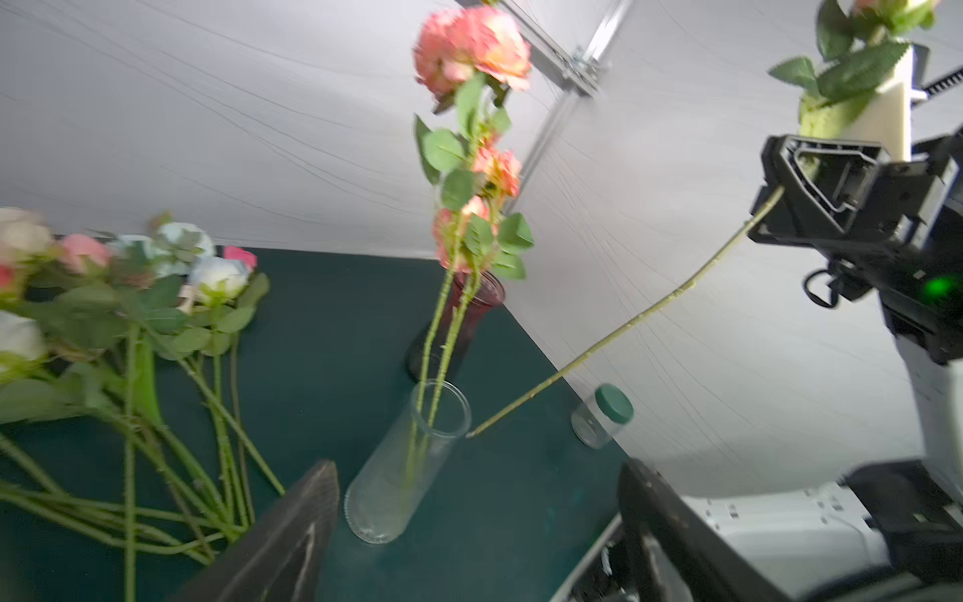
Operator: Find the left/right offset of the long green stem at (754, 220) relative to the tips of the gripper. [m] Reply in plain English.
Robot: The sideways correction needed to align the end effector with the long green stem at (754, 220) is 0.223 meters to the right.
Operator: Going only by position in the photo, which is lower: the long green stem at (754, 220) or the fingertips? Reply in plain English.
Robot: In the photo, the fingertips appear lower than the long green stem at (754, 220).
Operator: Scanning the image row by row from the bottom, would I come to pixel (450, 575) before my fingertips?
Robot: Yes.
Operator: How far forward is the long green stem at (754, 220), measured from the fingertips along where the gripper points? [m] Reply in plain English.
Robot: The axial distance from the jaws to the long green stem at (754, 220) is 0.203 meters.
